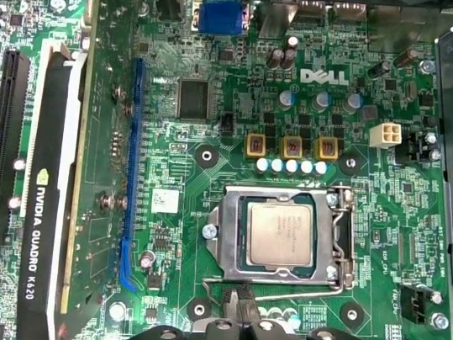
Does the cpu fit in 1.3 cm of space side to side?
nope
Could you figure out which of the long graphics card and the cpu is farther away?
the cpu
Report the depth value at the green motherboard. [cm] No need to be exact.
about 17 cm
